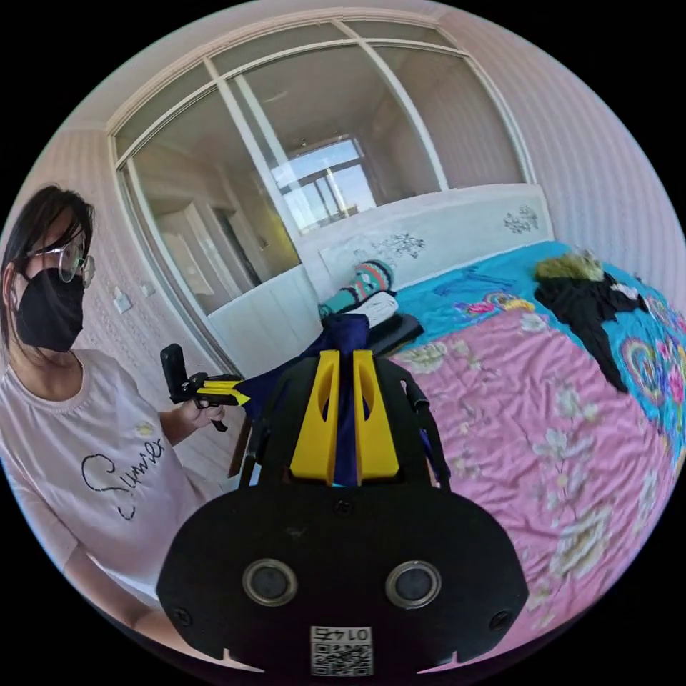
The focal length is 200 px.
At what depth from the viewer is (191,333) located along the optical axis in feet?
4.027

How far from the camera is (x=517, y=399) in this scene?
38.1 cm

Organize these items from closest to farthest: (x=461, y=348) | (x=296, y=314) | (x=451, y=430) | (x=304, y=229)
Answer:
(x=451, y=430)
(x=461, y=348)
(x=304, y=229)
(x=296, y=314)

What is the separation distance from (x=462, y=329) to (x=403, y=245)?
0.579 metres

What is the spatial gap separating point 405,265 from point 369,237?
0.249 meters

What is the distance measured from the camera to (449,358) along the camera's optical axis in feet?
1.956

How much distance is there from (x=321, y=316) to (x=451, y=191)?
1.042 meters

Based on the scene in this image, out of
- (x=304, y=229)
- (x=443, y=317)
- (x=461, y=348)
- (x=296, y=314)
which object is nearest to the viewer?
(x=461, y=348)

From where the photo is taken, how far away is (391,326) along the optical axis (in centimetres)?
74.0

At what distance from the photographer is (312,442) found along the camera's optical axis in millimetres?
67

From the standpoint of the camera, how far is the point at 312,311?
1282 mm

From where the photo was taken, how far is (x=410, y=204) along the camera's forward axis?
2.865ft

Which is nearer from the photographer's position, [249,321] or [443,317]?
[443,317]

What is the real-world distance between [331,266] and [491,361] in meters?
0.864

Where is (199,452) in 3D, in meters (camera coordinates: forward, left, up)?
(0.989, 0.910, -0.650)

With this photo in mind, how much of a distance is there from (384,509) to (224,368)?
1.716 metres

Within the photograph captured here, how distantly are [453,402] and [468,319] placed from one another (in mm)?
406

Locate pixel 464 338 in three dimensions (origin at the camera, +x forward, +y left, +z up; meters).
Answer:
(0.631, -0.432, 0.043)

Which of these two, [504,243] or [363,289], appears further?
[504,243]

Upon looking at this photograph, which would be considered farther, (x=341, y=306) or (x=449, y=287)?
(x=449, y=287)

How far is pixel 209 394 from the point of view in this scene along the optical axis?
1.054 ft

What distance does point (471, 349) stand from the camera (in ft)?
1.900

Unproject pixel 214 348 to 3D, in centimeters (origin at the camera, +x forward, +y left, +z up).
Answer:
(136.1, 98.2, 1.6)
